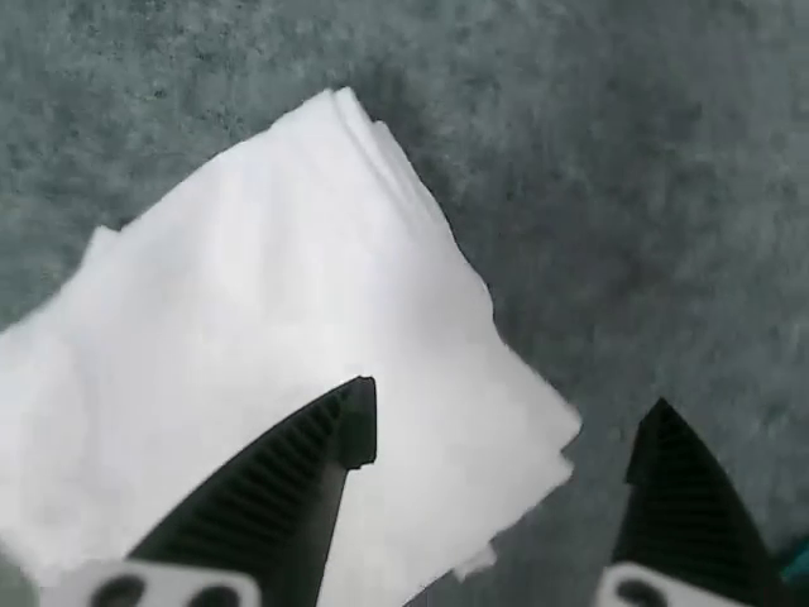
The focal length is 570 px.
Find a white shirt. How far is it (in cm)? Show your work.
Pixel: (292, 318)
Endpoints: (27, 573), (477, 274)
Apparent size = √((477 − 27)² + (573 − 274)²) = 540 px
True size ≈ 18.4 cm
Depth = focal length × true size / apparent size = 570 × 18.4 / 540 = 19.4 cm
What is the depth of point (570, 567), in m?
0.212
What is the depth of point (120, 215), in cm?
18.4
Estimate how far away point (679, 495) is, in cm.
9.3
